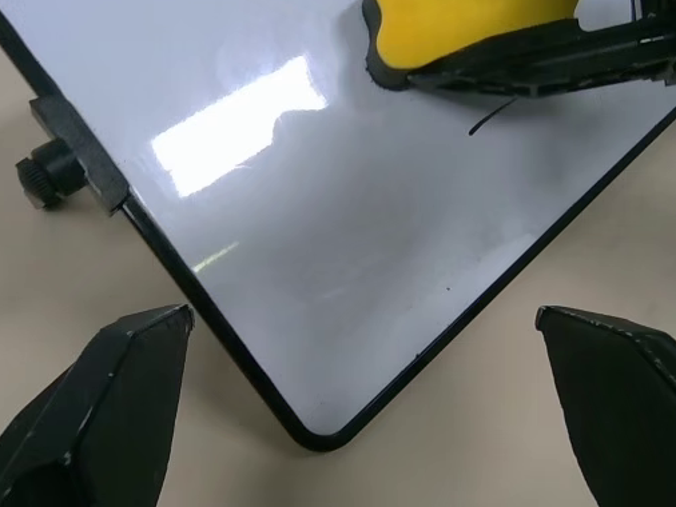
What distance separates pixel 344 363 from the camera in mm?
144

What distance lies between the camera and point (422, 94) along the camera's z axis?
0.168 meters

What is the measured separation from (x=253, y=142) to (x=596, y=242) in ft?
0.432

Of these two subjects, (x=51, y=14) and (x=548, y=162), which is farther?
(x=548, y=162)

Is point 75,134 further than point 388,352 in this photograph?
No

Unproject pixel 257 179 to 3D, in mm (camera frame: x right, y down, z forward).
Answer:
(-21, -19, 139)

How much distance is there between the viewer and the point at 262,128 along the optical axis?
14.1 cm

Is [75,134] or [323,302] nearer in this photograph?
[75,134]

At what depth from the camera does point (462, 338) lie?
170mm

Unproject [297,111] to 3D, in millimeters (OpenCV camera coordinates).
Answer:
(-11, -39, 147)

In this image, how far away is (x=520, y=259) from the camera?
0.586 feet

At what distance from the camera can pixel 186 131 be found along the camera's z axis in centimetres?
13.1

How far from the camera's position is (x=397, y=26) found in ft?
0.482

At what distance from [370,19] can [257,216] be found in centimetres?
6.9

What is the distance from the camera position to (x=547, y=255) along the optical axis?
19.0 centimetres

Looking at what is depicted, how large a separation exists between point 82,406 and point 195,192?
76 mm

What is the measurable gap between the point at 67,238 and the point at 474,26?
0.155m

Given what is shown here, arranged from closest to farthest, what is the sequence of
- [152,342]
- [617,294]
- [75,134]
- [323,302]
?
[152,342] < [75,134] < [323,302] < [617,294]

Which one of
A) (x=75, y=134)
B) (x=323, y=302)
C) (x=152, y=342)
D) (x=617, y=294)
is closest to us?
(x=152, y=342)

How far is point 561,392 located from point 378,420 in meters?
0.067

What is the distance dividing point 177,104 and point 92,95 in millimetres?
19

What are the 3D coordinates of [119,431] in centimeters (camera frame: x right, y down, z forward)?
(-2.9, 2.4, 6.8)

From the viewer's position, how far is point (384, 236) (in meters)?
0.155
